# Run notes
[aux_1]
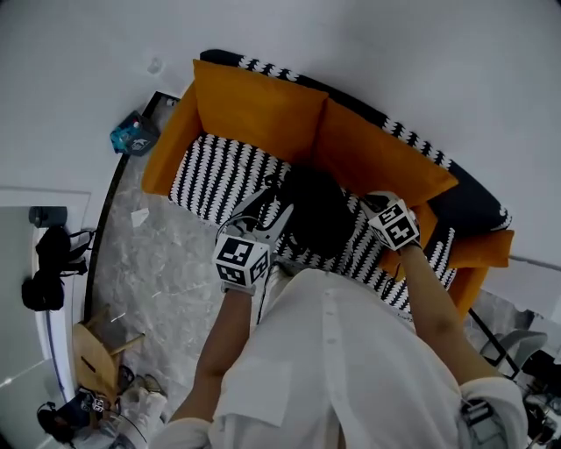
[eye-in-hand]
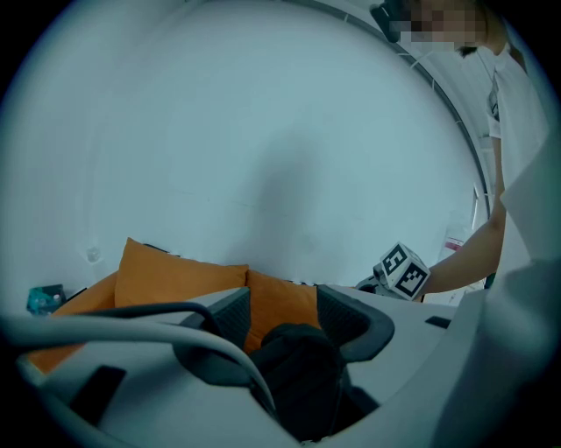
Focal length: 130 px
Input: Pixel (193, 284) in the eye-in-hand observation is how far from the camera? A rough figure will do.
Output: 37 centimeters.
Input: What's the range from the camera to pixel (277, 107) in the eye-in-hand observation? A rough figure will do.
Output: 47 centimeters.
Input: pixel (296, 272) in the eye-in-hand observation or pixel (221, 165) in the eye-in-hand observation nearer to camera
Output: Pixel (221, 165) in the eye-in-hand observation.
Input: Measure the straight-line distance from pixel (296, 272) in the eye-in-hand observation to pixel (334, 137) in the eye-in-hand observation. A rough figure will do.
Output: 65 centimeters.
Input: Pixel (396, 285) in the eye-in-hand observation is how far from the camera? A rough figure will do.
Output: 17 centimeters.
